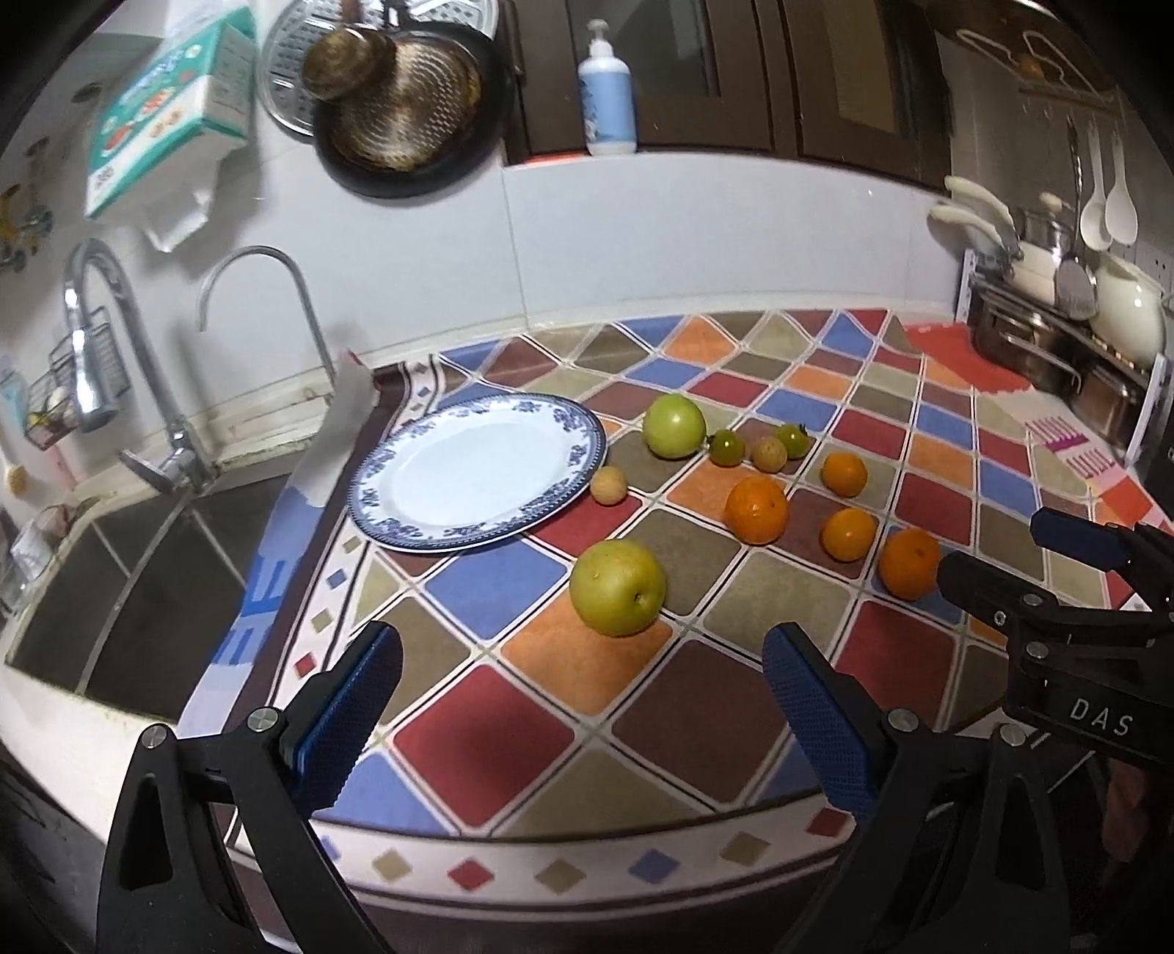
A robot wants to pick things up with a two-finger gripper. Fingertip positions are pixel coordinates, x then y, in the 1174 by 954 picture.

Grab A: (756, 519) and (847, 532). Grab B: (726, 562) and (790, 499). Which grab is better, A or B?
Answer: B

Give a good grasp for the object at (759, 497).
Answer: [[708, 517], [801, 534]]

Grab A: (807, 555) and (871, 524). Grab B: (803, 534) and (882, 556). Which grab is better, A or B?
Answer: A

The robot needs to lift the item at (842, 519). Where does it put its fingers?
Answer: [[798, 564], [889, 527]]

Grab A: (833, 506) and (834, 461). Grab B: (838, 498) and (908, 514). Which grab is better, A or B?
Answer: A

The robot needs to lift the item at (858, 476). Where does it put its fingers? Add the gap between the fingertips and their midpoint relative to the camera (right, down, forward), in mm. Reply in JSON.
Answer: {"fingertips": [[805, 473], [879, 492]], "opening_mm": 60, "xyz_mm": [190, -11, 290]}

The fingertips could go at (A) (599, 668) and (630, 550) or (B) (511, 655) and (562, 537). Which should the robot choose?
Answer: A

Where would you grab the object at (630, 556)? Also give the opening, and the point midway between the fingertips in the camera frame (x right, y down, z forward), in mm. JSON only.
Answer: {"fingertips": [[542, 638], [678, 561]], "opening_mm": 86, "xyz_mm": [17, 53, 231]}

